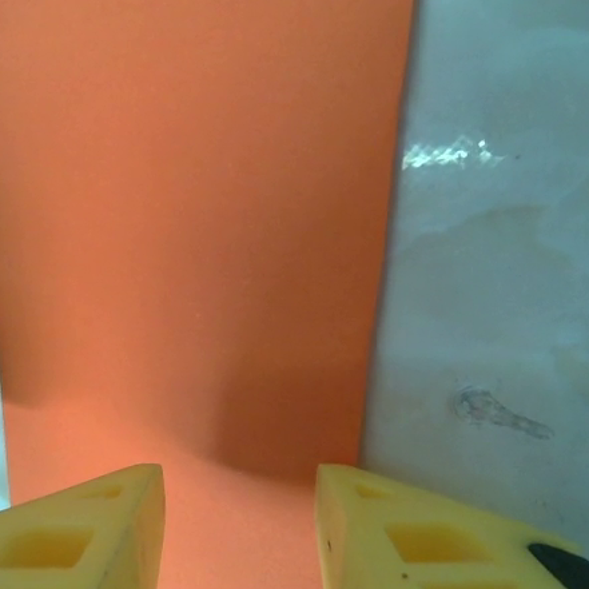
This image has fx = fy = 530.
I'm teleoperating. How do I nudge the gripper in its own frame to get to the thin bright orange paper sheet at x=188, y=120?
0.009 metres to the left, 0.059 metres up and 0.031 metres forward
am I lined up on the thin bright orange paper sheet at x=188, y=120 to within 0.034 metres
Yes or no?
no
